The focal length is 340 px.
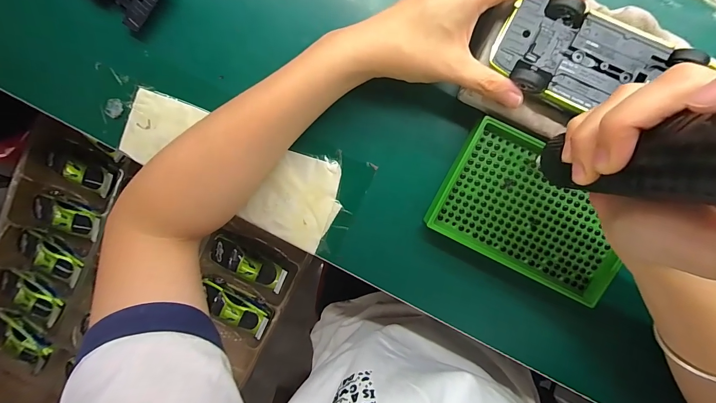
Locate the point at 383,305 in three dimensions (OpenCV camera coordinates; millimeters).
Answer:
(31, 128, 418)

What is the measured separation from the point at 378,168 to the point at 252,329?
0.400 metres

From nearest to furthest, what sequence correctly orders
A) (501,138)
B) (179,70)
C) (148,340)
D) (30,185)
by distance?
(148,340), (501,138), (179,70), (30,185)

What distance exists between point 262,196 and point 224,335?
398 mm

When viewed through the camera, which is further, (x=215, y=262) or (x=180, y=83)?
(x=215, y=262)

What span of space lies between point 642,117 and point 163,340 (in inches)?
10.29

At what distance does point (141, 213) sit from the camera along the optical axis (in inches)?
9.63

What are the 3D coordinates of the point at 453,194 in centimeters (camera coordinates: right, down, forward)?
(7.3, -0.6, 26.1)

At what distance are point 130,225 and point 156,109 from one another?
0.099m

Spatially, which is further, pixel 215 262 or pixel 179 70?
pixel 215 262

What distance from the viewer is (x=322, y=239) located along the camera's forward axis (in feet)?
0.943

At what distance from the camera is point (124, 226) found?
0.246 metres

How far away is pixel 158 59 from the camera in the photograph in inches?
10.94

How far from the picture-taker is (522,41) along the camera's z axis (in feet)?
0.678

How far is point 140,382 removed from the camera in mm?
182

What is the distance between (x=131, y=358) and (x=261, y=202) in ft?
0.450

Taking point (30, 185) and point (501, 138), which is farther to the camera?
point (30, 185)

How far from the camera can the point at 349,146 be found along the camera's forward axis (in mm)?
272

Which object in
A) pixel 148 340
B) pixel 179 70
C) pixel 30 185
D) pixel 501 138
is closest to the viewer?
pixel 148 340

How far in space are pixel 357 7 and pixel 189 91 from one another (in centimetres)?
15.6

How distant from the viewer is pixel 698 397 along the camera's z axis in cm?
23.4

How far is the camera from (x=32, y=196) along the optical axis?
54.3 cm

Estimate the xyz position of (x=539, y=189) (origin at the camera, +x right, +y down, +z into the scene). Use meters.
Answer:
(0.135, -0.009, 0.253)
